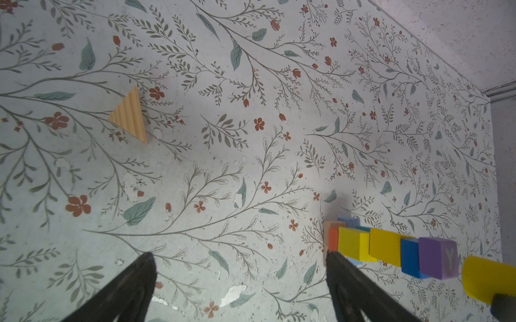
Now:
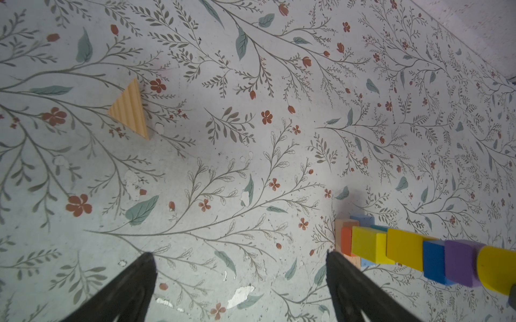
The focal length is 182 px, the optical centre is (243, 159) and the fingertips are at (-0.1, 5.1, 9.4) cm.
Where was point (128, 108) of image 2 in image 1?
[128, 113]
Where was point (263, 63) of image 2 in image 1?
[256, 74]
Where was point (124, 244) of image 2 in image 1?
[122, 243]
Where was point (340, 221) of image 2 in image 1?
[328, 223]
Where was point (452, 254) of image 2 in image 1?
[424, 250]
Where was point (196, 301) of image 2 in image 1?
[190, 299]
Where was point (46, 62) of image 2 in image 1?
[50, 69]
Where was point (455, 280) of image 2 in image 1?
[428, 273]
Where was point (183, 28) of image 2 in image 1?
[182, 40]
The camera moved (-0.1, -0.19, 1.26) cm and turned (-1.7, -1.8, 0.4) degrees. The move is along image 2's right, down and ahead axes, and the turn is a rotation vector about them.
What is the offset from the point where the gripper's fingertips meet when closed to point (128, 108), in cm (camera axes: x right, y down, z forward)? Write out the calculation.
In image 1: (128, 113)
Lens distortion: small
With the camera's turn undone = (128, 113) rotated by (1.7, 1.8, -0.4) degrees = (135, 109)
Shift in x = 135 - 128 = 7 px, too small to triangulate
Depth by eye ≈ 16.8 cm
Right of the camera ≈ -10.5 cm
Down from the camera ≈ -4.4 cm
From the fingertips = (right, down, depth) - fingertips = (-10.5, -4.4, 16.8) - (-0.1, 5.1, 9.4) = (-10.4, -9.5, 7.4) cm
Between the fingers? no
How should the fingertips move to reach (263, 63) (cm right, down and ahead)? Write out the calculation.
In image 1: (256, 74)
Lens distortion: small
With the camera's turn undone = (256, 74) rotated by (1.7, 1.8, -0.4) degrees = (261, 67)
Shift in y = 67 - 63 = 4 px, too small to triangulate
Depth by eye ≈ 23.6 cm
Right of the camera ≈ 2.7 cm
Down from the camera ≈ -11.7 cm
From the fingertips = (right, down, depth) - fingertips = (2.7, -11.7, 23.6) - (-0.1, 5.1, 9.4) = (2.8, -16.8, 14.2) cm
Between the fingers? no
